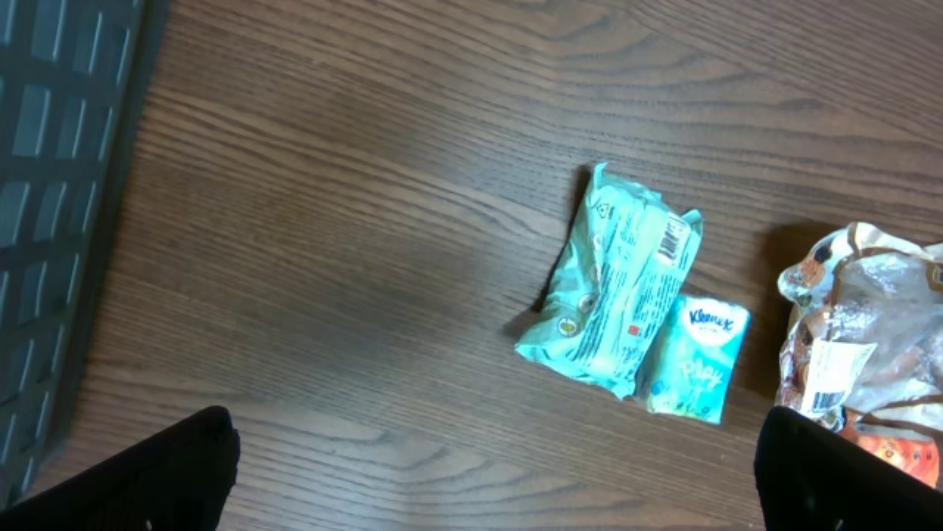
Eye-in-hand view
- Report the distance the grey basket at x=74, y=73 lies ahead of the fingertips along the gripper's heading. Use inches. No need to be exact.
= 5
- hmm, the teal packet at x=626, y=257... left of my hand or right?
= right
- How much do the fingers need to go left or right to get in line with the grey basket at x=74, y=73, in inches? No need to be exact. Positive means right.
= -6
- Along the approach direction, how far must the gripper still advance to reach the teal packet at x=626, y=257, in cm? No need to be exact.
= 18
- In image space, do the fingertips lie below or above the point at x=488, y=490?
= above
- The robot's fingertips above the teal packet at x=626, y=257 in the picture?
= no
